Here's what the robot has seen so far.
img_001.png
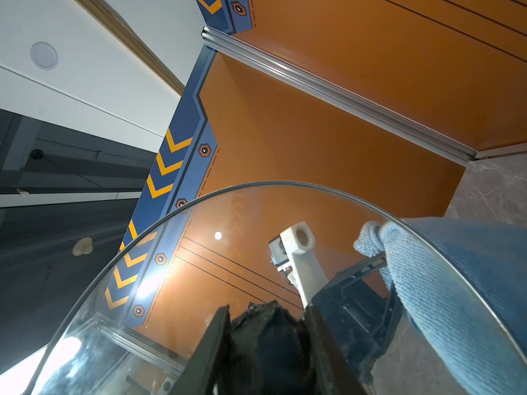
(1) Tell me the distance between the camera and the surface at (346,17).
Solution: The distance from the camera to the surface at (346,17) comes out to 45 centimeters.
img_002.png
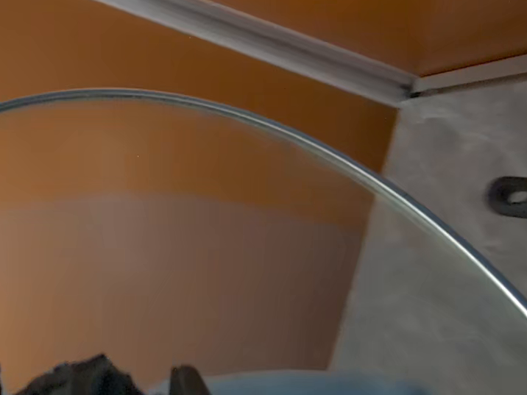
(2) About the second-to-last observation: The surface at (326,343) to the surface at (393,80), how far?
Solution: Taking depth into account, the surface at (326,343) and the surface at (393,80) are 66 centimeters apart.
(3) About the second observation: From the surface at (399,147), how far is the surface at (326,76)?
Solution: Straight-line distance, the surface at (399,147) to the surface at (326,76): 14 centimeters.
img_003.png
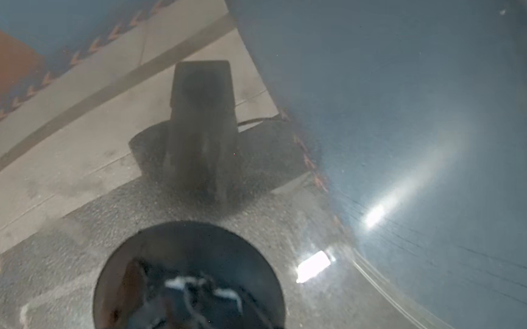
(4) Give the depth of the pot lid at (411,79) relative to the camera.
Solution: From the lens, the pot lid at (411,79) is about 13 centimeters away.
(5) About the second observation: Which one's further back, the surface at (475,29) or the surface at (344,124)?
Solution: Between the surface at (344,124) and the surface at (475,29), the one that lies farther from the camera is the surface at (344,124).
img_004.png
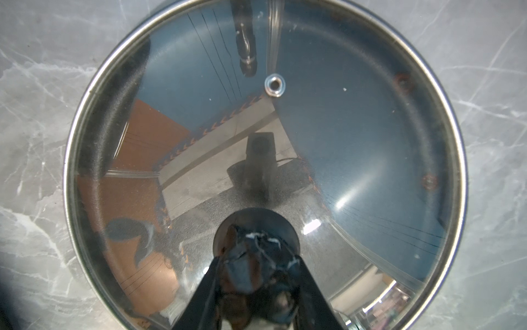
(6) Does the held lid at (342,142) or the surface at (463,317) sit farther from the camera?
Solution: When the held lid at (342,142) and the surface at (463,317) are compared by camera distance, the farther is the surface at (463,317).
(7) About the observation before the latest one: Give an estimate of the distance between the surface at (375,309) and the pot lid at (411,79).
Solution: Going straight from the surface at (375,309) to the pot lid at (411,79) covers 7 centimeters.
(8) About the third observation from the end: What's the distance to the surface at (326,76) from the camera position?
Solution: The camera is separated from the surface at (326,76) by 85 centimeters.
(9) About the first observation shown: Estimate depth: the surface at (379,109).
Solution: The distance from the camera to the surface at (379,109) comes out to 70 centimeters.
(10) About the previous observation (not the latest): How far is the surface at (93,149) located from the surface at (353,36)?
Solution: A string stretched from the surface at (93,149) to the surface at (353,36) would measure 8 centimeters.
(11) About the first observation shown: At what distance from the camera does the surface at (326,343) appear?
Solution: The camera is separated from the surface at (326,343) by 7 centimeters.
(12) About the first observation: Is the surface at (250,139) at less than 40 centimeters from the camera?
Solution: No.
